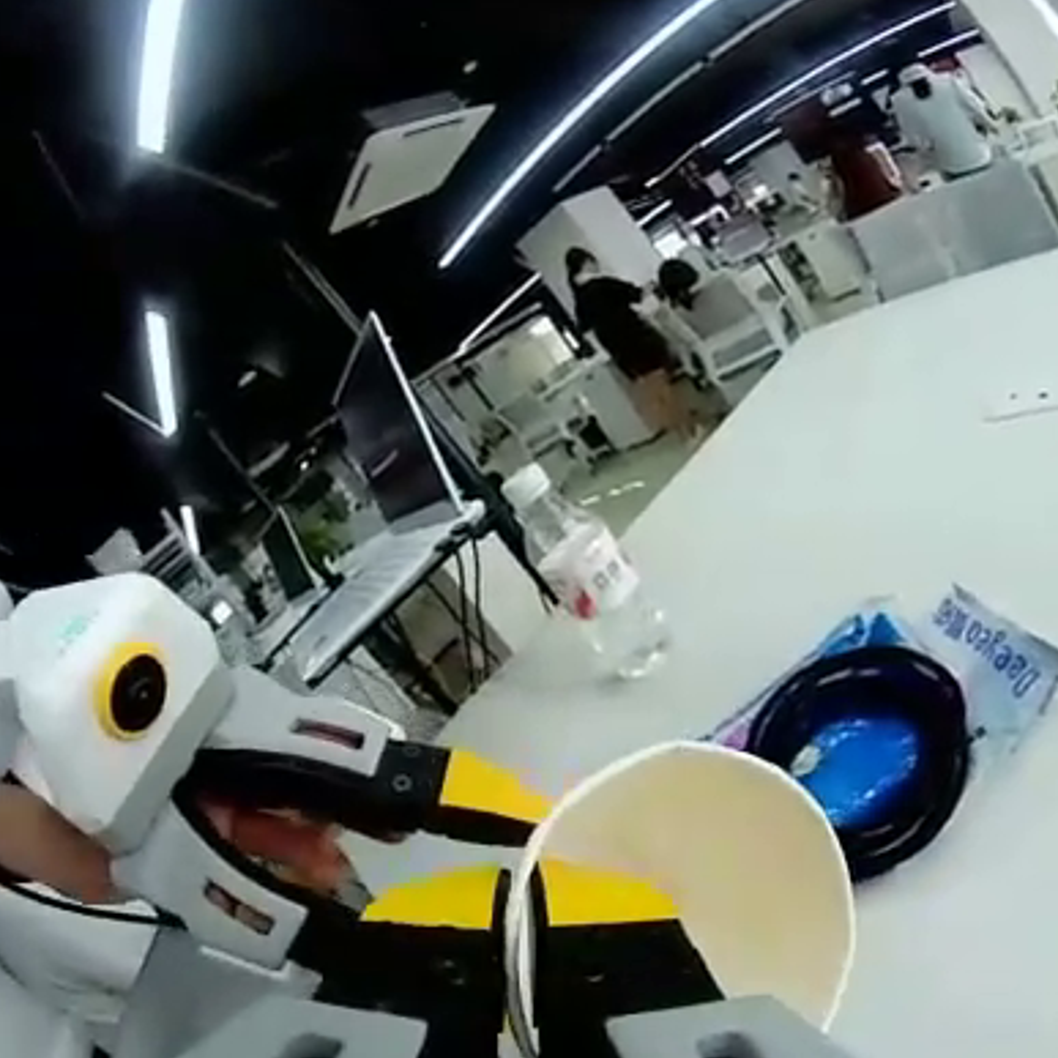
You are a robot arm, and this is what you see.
The bottle near (575, 550) is approximately 5.5 cm in width.
The distance from the camera to the paper cup near (709, 824) is 12.0 cm.
The physical length of the bottle near (575, 550) comes to roughly 17.5 cm.
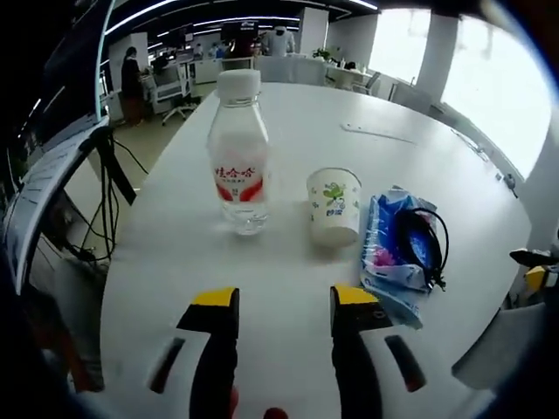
The paper cup near (333, 187) is approximately 5.6 cm in width.
The distance from the camera to the paper cup near (333, 187) is 20.2 cm.
The physical length of the paper cup near (333, 187) comes to roughly 9.3 cm.
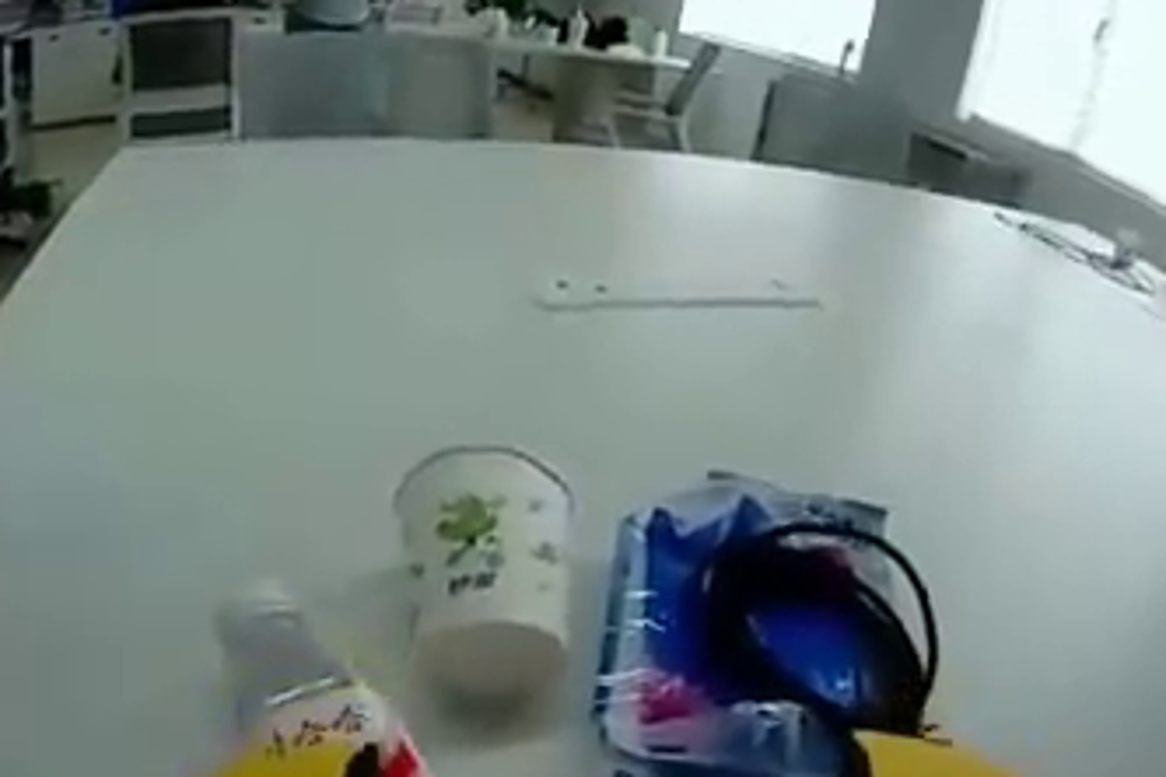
The cup near (484, 516) is approximately 5.7 cm in width.
The distance from the camera to the cup near (484, 516) is 26.5 cm.
The physical length of the cup near (484, 516) comes to roughly 9.7 cm.
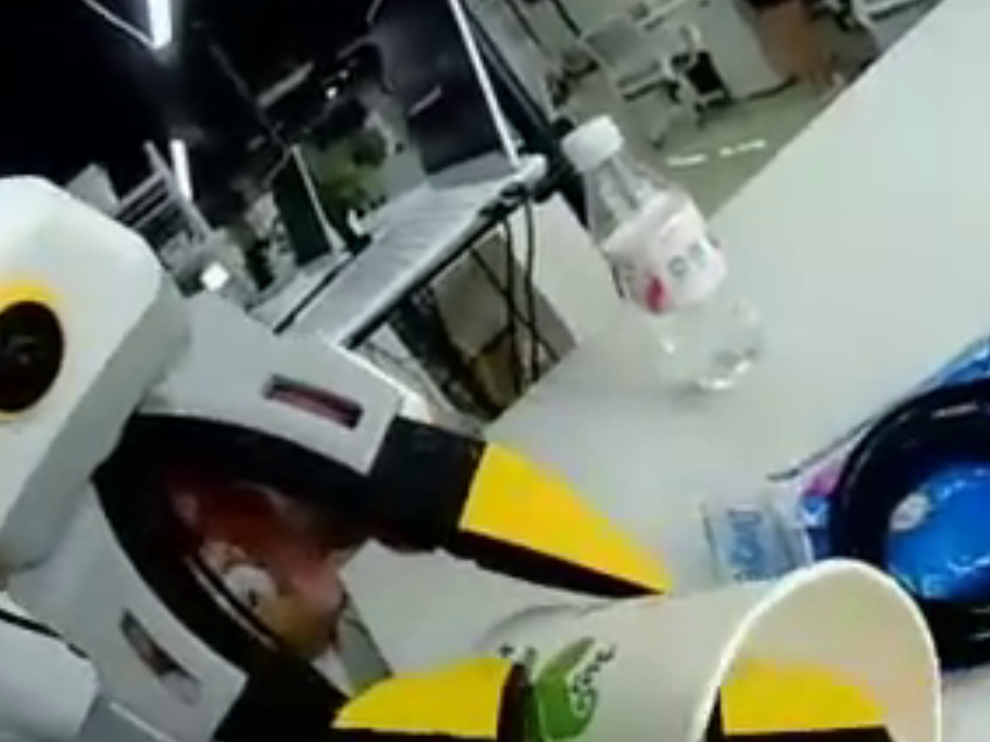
The distance from the camera to the paper cup near (627, 673) is 10.0 cm.
